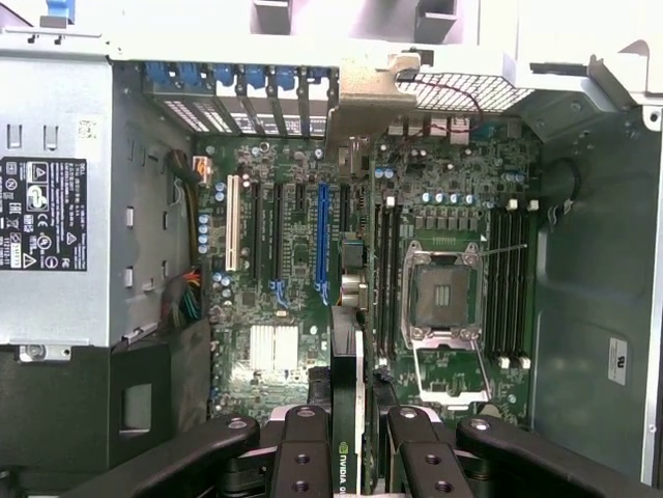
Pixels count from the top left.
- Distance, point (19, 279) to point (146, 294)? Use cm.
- Roughly 7.5 cm.
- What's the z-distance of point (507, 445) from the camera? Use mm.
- Somewhere near 90 mm.
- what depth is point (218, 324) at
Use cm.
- It's roughly 37.9 cm from the lens.
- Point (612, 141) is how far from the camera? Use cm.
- About 28.6 cm from the camera.
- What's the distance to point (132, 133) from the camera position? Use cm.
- Depth: 25.6 cm.
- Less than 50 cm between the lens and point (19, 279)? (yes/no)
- yes
